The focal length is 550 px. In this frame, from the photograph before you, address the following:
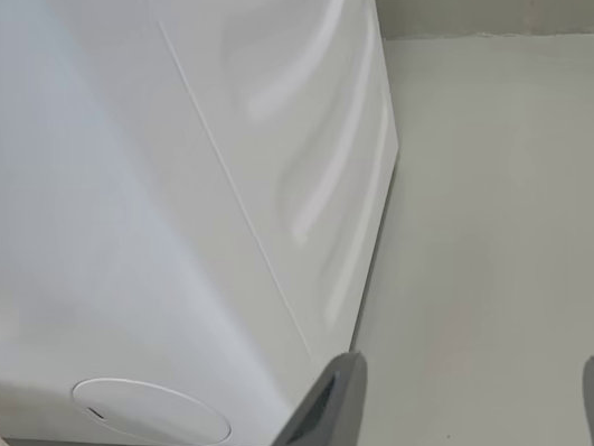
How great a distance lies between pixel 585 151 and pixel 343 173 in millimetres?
322

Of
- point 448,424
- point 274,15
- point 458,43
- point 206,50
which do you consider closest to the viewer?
point 206,50

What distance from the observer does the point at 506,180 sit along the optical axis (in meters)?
0.594

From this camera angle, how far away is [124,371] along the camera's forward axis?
373 mm

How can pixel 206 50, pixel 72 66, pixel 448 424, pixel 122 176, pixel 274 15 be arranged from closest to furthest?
pixel 72 66, pixel 122 176, pixel 206 50, pixel 274 15, pixel 448 424

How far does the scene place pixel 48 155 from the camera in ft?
0.810

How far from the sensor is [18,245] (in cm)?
29.8

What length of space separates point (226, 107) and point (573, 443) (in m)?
0.329

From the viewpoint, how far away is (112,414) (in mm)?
425

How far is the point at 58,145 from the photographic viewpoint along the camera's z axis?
24.2 cm

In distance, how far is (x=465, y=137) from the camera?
66.7 centimetres

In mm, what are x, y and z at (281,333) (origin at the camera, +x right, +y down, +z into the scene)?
(-9, 69, 353)

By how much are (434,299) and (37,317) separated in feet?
1.019

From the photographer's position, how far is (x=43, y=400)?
0.433 m

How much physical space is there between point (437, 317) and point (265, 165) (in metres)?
0.239

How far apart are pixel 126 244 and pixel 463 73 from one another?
0.633m

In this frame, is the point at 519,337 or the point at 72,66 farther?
the point at 519,337

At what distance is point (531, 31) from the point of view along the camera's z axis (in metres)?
0.795

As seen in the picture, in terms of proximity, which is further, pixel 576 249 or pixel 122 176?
pixel 576 249

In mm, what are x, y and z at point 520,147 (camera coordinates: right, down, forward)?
(266, -94, 628)

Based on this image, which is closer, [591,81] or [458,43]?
[591,81]

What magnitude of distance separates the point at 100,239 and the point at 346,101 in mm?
258

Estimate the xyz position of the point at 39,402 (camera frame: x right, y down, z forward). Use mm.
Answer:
(-178, 129, 437)
